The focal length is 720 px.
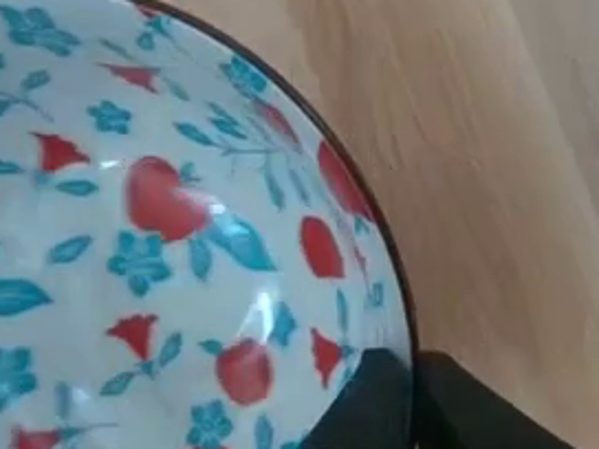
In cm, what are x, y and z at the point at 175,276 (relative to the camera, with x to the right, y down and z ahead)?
(-2.7, 1.2, 16.1)

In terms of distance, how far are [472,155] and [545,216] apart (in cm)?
2.0

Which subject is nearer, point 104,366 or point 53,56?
point 53,56

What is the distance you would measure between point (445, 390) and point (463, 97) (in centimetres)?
8.1

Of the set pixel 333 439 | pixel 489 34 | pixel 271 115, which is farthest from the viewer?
pixel 489 34

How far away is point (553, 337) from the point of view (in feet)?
0.494

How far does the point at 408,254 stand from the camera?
0.521 feet

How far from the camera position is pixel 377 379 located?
0.094 m

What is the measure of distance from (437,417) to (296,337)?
0.071 m

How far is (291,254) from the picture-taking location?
15.0 cm

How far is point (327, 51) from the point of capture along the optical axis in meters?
0.160

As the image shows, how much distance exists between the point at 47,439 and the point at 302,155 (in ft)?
0.279

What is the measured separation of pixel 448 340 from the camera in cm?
15.8

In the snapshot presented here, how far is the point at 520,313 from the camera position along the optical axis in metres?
0.152

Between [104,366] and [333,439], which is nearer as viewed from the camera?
[333,439]

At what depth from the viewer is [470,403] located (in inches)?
3.32

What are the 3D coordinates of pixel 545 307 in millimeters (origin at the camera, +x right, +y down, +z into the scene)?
(53, 18, 151)

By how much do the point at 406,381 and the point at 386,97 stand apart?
0.080 metres

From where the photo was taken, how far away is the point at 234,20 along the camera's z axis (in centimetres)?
16.7

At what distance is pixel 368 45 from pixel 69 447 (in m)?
0.109

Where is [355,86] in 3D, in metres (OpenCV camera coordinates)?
(0.013, -0.030, 0.159)

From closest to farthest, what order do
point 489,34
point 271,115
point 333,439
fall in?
point 333,439 → point 271,115 → point 489,34

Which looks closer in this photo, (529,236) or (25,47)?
(25,47)
